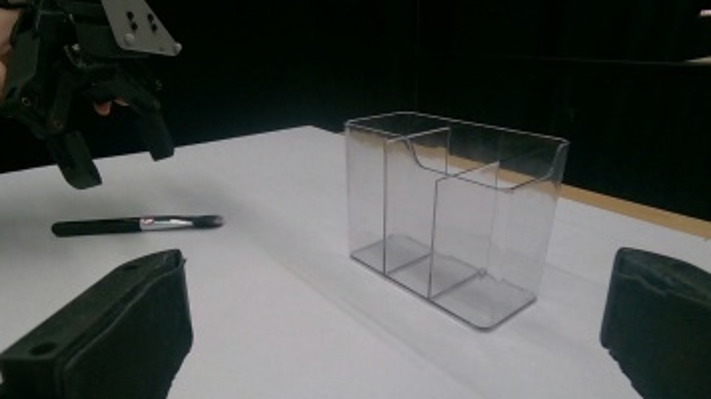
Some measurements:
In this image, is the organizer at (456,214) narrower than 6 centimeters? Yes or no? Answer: no
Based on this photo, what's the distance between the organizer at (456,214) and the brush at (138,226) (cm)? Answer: 28 centimeters
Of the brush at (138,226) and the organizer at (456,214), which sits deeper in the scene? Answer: the brush
